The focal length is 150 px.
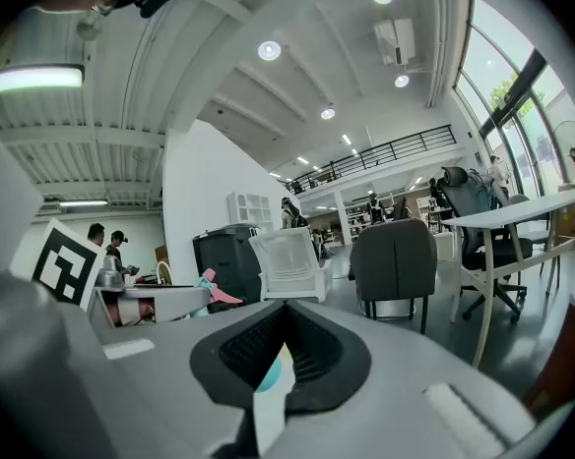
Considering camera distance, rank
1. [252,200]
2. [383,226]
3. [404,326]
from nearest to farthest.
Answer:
[383,226], [404,326], [252,200]

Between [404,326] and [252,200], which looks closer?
[404,326]

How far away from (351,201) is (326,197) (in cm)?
117.3

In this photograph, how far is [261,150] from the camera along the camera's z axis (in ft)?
21.929

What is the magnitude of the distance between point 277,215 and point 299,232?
2.943 meters

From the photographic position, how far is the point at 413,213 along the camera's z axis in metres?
4.719

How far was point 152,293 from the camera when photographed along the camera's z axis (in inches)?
4.06

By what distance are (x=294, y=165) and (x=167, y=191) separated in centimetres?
633.9

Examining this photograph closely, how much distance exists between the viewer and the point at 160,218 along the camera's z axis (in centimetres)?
347.4

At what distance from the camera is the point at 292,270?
1029 millimetres

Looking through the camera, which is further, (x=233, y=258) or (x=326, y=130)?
(x=326, y=130)

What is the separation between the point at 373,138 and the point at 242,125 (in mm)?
4967

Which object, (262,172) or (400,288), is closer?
(400,288)

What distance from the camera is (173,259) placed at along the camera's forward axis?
3.945 ft

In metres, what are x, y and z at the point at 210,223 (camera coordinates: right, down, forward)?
(-1.303, -0.098, 2.322)

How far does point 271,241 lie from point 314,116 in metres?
6.307

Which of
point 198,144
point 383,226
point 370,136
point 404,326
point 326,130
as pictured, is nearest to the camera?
point 383,226

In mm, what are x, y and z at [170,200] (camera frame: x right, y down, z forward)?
(-1174, -286, 1245)

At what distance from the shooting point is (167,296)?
116 millimetres

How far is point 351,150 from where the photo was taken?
544.3 centimetres

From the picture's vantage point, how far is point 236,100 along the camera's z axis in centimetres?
384.9

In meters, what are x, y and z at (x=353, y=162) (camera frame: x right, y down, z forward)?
(2.471, -2.474, 4.958)

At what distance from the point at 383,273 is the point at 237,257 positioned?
112.7cm
